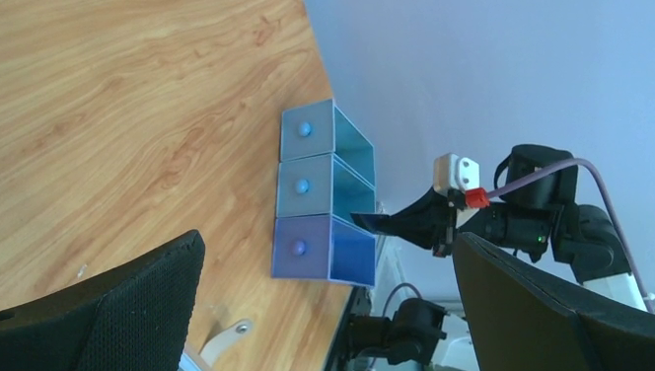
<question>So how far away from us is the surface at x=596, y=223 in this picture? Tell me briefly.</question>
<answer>About 0.475 m from the camera.</answer>
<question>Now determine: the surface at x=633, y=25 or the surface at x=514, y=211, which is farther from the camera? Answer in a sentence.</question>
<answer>The surface at x=633, y=25 is the more distant one.</answer>
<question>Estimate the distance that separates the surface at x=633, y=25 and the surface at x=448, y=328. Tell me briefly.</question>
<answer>0.511 m</answer>
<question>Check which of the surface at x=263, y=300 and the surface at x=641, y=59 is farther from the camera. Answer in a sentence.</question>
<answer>The surface at x=641, y=59 is farther.</answer>
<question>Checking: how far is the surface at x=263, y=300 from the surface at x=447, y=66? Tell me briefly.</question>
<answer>roughly 0.479 m</answer>
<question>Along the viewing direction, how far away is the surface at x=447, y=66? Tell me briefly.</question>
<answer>Approximately 0.706 m.</answer>
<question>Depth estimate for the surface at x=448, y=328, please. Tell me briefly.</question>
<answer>About 0.628 m from the camera.</answer>
